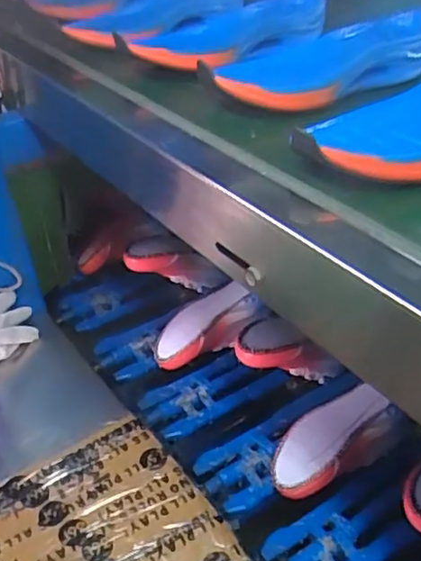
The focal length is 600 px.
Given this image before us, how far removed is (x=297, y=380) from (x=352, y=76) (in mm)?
410

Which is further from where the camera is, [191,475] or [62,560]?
[191,475]

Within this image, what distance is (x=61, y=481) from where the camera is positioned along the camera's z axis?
691 millimetres

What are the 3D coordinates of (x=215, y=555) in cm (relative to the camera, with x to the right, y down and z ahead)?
(0.5, 29.4, 61.1)

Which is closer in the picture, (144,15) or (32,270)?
(144,15)

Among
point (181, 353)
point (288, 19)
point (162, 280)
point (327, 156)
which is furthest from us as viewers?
point (162, 280)

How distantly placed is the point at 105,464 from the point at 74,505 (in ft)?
0.213

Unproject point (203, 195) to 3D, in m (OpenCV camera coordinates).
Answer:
(-0.007, -0.073, 0.537)

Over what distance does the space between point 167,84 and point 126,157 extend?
120 mm

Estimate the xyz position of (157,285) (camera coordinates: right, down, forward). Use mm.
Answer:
(-93, 10, 1039)

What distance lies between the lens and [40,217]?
2.993ft

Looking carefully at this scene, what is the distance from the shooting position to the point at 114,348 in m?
0.921

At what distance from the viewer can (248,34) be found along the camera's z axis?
682 millimetres

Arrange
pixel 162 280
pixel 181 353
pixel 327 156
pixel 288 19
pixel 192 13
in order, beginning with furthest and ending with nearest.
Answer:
1. pixel 162 280
2. pixel 181 353
3. pixel 192 13
4. pixel 288 19
5. pixel 327 156

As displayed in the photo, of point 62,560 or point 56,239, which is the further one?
point 56,239

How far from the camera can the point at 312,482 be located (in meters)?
0.686

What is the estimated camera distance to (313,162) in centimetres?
45.6

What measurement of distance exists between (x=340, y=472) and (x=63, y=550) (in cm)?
34.1

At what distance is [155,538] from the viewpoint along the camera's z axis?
0.631 metres

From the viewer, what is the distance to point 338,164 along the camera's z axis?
0.440m

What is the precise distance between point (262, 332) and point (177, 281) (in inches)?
9.59

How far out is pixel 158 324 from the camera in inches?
37.93

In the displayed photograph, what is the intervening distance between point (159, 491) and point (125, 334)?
33.2 centimetres
